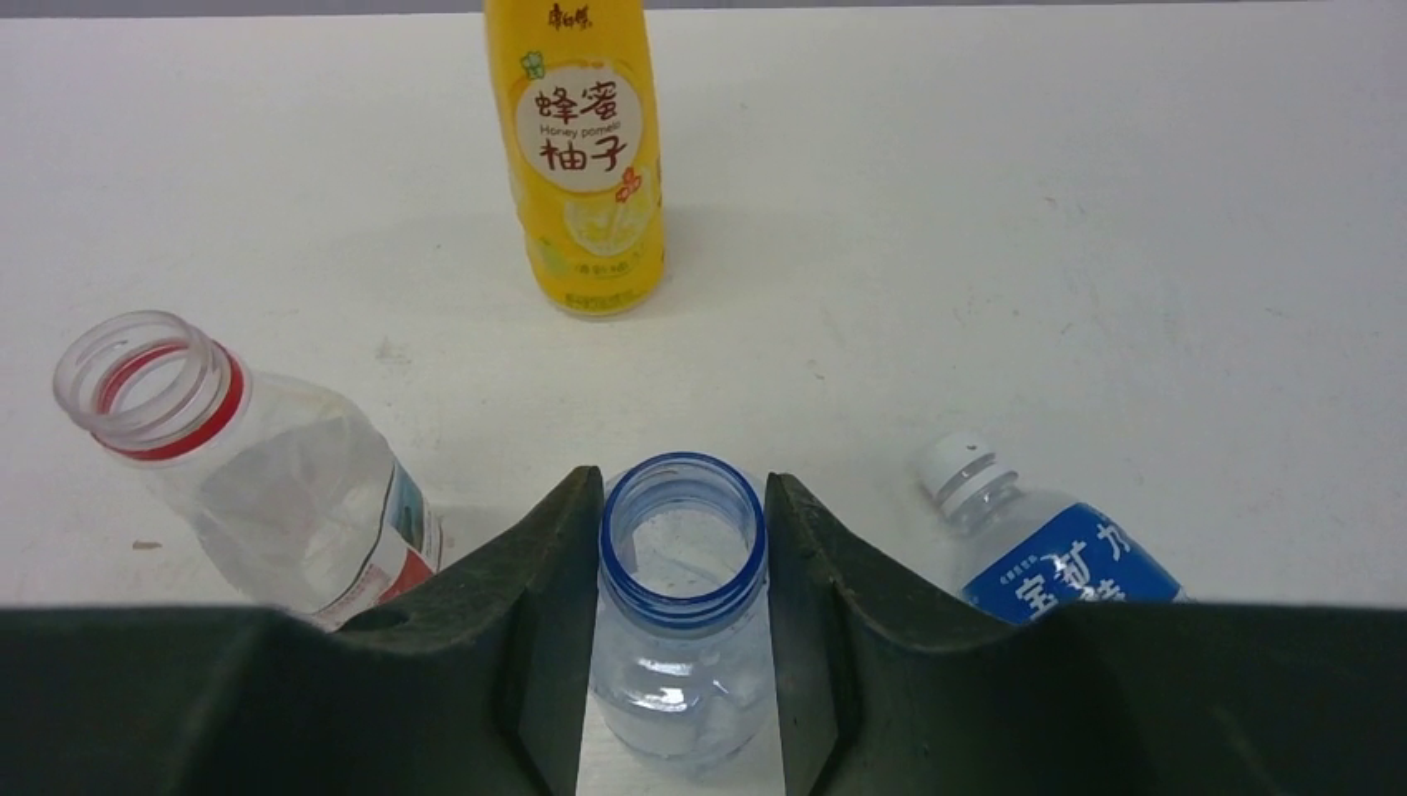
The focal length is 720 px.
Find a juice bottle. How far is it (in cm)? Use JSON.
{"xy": [569, 48], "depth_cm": 23.6}
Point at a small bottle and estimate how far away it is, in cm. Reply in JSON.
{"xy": [251, 446], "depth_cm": 17.1}
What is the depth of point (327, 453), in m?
0.195
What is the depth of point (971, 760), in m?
0.048
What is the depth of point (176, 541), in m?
0.308
